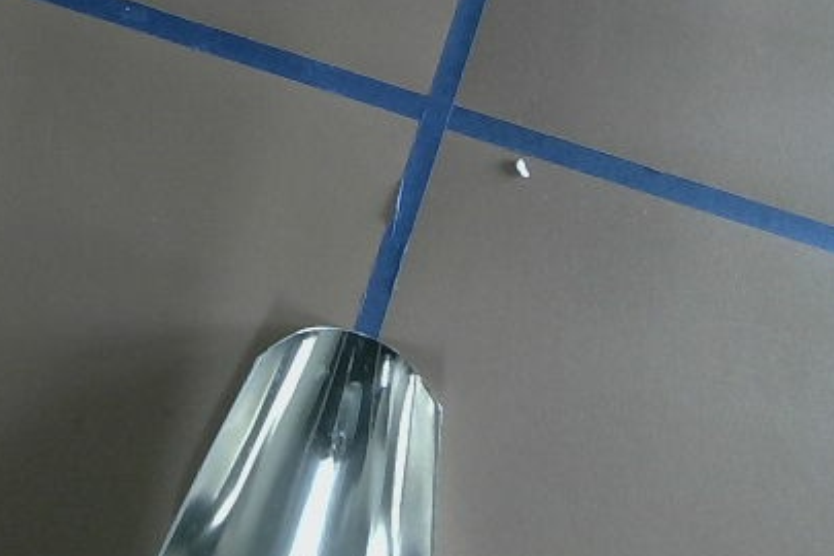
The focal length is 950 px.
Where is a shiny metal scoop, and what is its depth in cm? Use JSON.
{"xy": [301, 534], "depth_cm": 33.0}
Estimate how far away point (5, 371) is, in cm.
35.0
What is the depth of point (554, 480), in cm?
36.5
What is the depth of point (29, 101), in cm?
35.3
